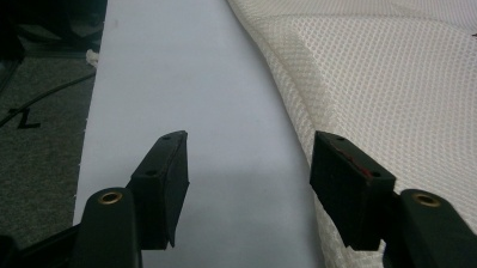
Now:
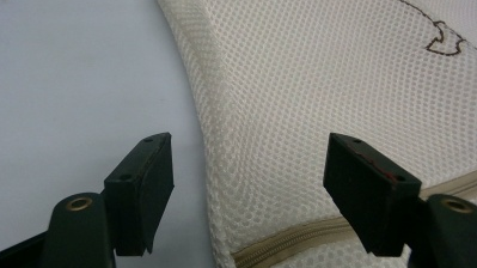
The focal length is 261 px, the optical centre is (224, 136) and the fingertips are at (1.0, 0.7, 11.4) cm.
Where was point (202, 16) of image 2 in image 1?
[302, 46]
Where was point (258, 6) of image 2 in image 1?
[350, 42]
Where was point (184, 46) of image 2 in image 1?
[280, 73]
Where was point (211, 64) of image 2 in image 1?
[314, 89]
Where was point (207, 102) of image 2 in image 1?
[310, 125]
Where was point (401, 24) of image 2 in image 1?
out of view
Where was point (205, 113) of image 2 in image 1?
[309, 135]
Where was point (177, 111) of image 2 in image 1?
[273, 133]
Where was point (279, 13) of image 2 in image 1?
[370, 50]
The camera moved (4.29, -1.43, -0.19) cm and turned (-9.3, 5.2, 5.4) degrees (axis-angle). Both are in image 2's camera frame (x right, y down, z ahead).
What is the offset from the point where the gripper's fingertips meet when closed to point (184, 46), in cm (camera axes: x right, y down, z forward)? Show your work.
Same point in image 1: (280, 73)
Lens distortion: small
Corrected for the turn = (280, 73) rotated by (9.3, -5.2, -5.4) degrees = (250, 23)
Disparity in x = 250 - 184 = 66 px
Pixels from centre = 250 - 224 = 26 px
Depth = (focal length * move right - pixels from centre * move ahead) / disparity = (261 * 4.29 - 26 * (-0.19)) / 66 = (1119.69 - (-4.94)) / 66 = 1124.63 / 66 = 17.0 cm
Right of the camera = (x - centre x) * depth / focal length = (184 - 224) * 17.0 / 261 = -2.6 cm
Down from the camera = (y - centre y) * depth / focal length = (46 - 136) * 17.0 / 261 = -5.9 cm
Offset = (right, down, depth) - fingertips = (-2.6, -5.9, 17.0) - (1.0, 0.7, 11.4) = (-3.6, -6.6, 5.6) cm
If I closed now, would that point be between the fingertips? no
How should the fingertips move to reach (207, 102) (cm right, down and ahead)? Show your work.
Same point in image 1: (310, 125)
Lens distortion: small
Corrected for the turn = (310, 125) rotated by (9.3, -5.2, -5.4) degrees = (283, 76)
Disparity in x = 283 - 207 = 76 px
Pixels from centre = 283 - 224 = 59 px
Depth = (focal length * move right - pixels from centre * move ahead) / disparity = (261 * 4.29 - 59 * (-0.19)) / 76 = (1119.69 - (-11.21)) / 76 = 1130.9 / 76 = 14.9 cm
Right of the camera = (x - centre x) * depth / focal length = (207 - 224) * 14.9 / 261 = -1.0 cm
Down from the camera = (y - centre y) * depth / focal length = (102 - 136) * 14.9 / 261 = -1.9 cm
Offset = (right, down, depth) - fingertips = (-1.0, -1.9, 14.9) - (1.0, 0.7, 11.4) = (-2.0, -2.6, 3.5) cm
If I closed now, would that point be between the fingertips? no
